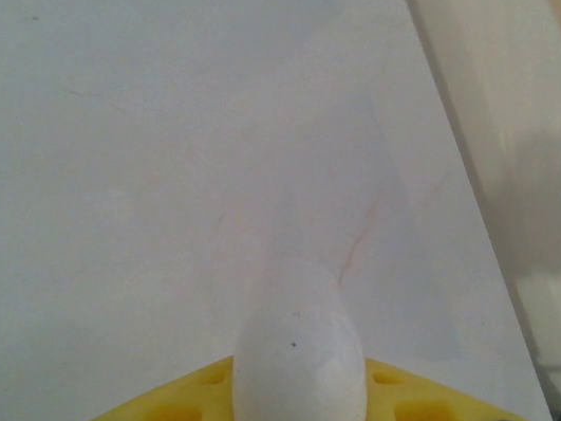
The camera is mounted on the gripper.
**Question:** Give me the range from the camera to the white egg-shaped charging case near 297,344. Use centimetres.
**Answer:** The white egg-shaped charging case near 297,344 sits about 6.6 centimetres away.

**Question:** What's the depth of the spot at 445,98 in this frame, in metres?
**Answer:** I'd estimate 0.528 metres.

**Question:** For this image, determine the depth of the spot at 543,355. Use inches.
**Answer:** Depth: 20.2 inches.

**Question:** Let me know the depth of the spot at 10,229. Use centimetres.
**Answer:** I'd estimate 15.4 centimetres.

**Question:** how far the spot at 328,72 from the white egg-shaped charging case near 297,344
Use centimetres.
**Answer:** About 28.7 centimetres, straight-line.

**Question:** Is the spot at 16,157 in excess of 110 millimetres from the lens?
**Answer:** Yep

